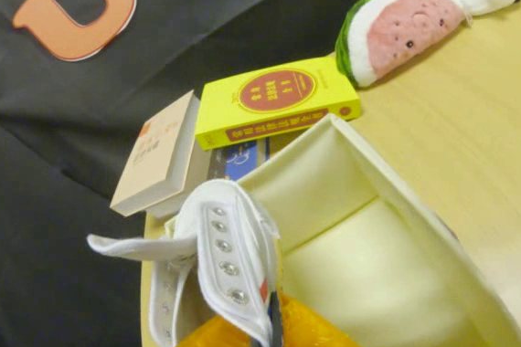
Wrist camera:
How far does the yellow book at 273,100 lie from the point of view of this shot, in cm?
It's roughly 46.1 centimetres from the lens.
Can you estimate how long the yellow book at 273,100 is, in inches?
It comes to about 10.3 inches.
